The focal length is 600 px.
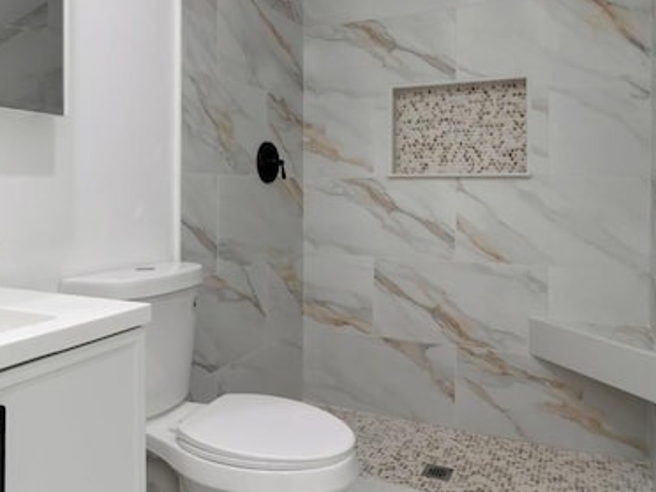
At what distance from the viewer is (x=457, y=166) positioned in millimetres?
2672

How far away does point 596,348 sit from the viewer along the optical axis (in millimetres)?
2244

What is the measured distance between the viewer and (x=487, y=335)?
2.61 metres

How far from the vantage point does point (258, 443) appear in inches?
60.6

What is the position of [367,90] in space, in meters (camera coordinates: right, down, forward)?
(0.18, -0.72, 2.76)

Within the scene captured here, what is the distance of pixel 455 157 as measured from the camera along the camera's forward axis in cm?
268

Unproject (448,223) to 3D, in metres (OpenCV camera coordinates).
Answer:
(0.52, -0.10, 2.66)

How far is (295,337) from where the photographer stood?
9.36 feet

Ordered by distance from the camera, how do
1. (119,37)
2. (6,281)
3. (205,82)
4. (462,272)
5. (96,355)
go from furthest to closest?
1. (462,272)
2. (205,82)
3. (119,37)
4. (6,281)
5. (96,355)

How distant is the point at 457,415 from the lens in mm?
2678

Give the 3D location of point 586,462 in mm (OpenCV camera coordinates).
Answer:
(989, 830, 2411)

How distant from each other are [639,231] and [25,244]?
212cm

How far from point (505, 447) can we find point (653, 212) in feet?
3.58

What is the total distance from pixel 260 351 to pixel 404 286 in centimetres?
72

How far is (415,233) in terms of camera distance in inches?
107

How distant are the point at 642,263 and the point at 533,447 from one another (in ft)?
2.80

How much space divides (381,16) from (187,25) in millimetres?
1034

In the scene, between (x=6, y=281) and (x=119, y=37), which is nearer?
(x=6, y=281)

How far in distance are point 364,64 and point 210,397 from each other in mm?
1611

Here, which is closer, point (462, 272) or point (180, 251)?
point (180, 251)

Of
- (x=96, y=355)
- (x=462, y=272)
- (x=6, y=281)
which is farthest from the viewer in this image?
(x=462, y=272)

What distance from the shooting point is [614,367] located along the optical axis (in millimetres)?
2176

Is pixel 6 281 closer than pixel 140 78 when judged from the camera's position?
Yes
